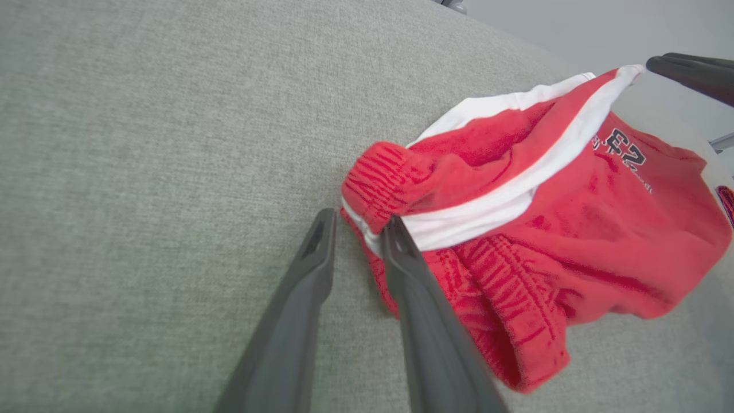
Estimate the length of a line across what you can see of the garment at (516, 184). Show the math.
Real size ≈ 13.4 cm
Endpoints: (467, 99), (595, 319)
Size in pixels = √((595 - 467)² + (319 - 99)²) = 255 px
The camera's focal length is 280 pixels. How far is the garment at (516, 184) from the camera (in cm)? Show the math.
Distance from the camera = focal length · real size / size in pixels = 280 · 13.4 / 255 = 14.7 cm
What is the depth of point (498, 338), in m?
0.112
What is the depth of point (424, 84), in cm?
18.0
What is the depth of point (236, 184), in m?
0.115
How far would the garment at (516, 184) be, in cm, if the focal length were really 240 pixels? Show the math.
Distance from the camera = focal length · real size / size in pixels = 240 · 13.4 / 255 = 12.6 cm
